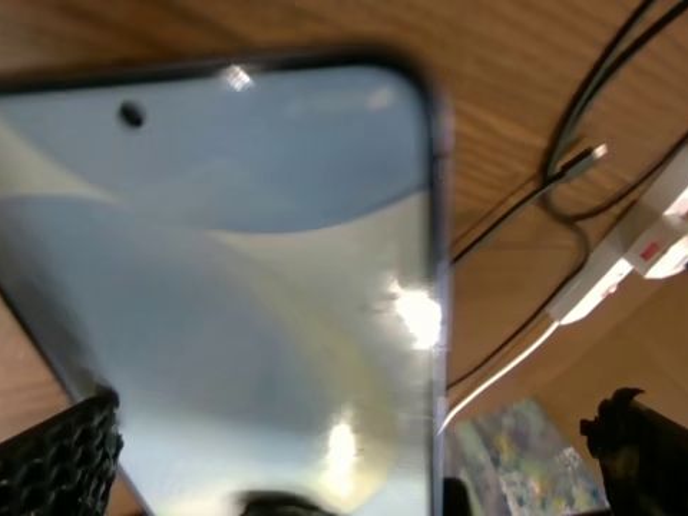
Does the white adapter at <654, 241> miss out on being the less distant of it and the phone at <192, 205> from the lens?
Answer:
Yes
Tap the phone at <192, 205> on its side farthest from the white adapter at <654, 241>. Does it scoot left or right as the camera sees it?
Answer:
Right
